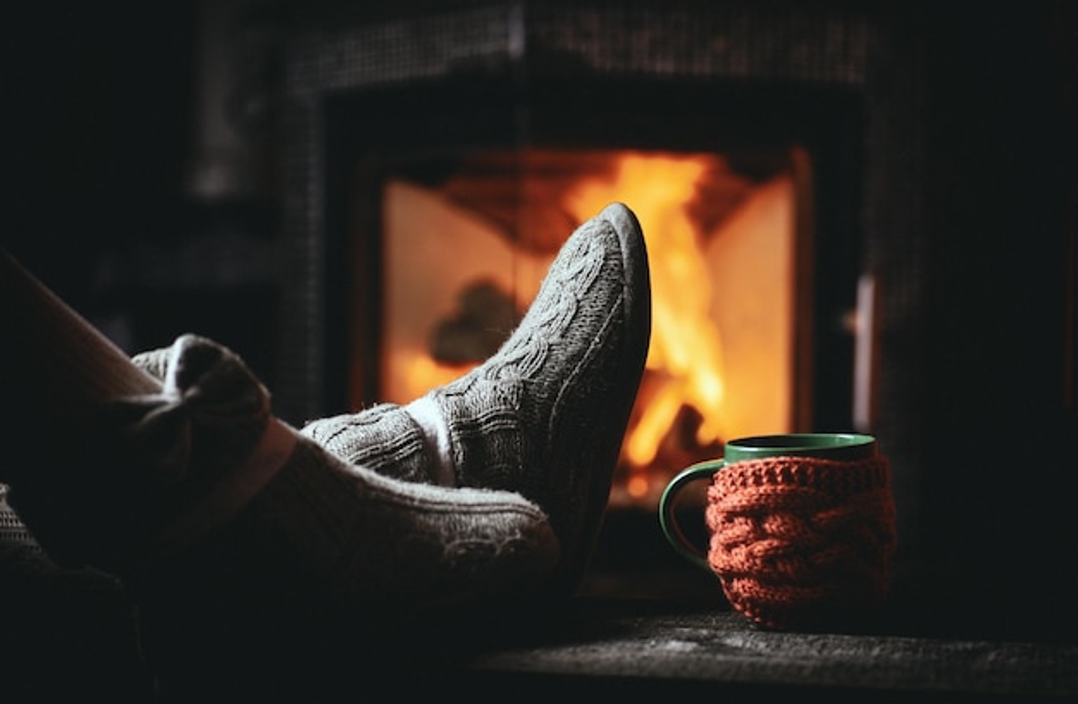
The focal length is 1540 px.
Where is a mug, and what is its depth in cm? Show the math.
Location: (794, 527)
Edge pixels: (663, 491), (892, 553)
Span in the image = sqrt((892 - 663)^2 + (553 - 491)^2) = 237 px
Physical span ≈ 12.3 cm
Distance = focal length * physical span / span in the image = 1540 * 12.3 / 237 = 79.9 cm
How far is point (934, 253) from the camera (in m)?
1.613
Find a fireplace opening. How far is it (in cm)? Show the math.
Location: (555, 169)
Edge pixels: (328, 210), (854, 283)
Span in the image = sqrt((854 - 328)^2 + (283 - 210)^2) = 531 px
Physical span ≈ 57.0 cm
Distance = focal length * physical span / span in the image = 1540 * 57.0 / 531 = 165.3 cm
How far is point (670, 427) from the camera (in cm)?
166.6
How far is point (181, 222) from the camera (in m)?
1.790
